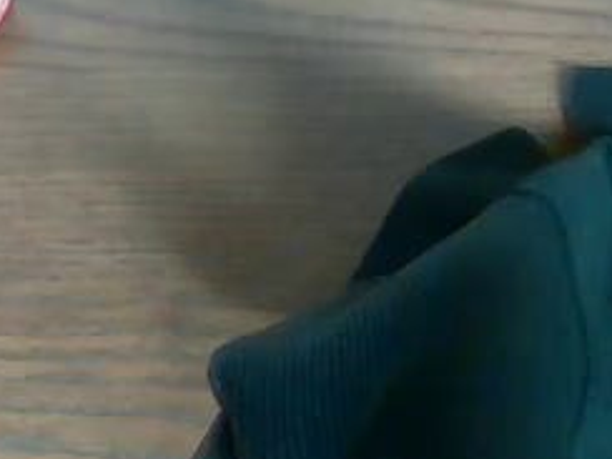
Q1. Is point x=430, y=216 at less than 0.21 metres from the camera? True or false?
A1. false

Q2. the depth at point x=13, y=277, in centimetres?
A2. It's about 32.8 centimetres away.

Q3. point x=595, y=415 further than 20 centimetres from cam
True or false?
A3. true

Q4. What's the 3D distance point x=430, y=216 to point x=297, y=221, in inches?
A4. 2.2 inches or so.

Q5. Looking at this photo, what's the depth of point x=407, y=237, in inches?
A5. That's 13.3 inches.

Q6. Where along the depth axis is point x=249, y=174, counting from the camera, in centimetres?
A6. The depth is 35.4 centimetres.

